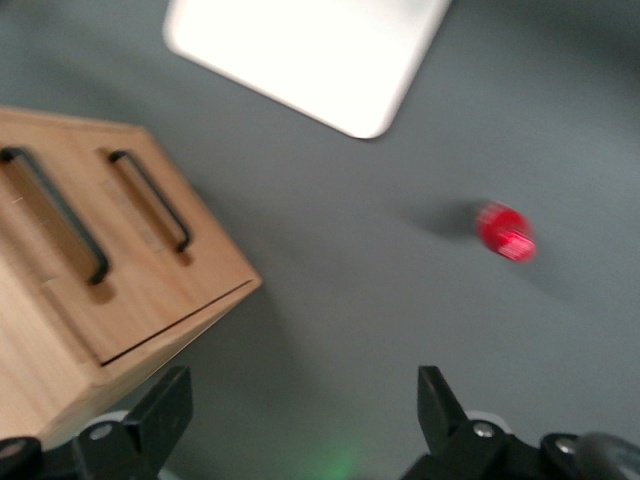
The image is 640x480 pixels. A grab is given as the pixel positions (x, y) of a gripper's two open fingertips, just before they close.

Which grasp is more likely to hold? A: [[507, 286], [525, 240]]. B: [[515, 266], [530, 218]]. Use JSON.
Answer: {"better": "B", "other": "finger_hits_object"}

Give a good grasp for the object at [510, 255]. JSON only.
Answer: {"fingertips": [[477, 238], [539, 237]]}

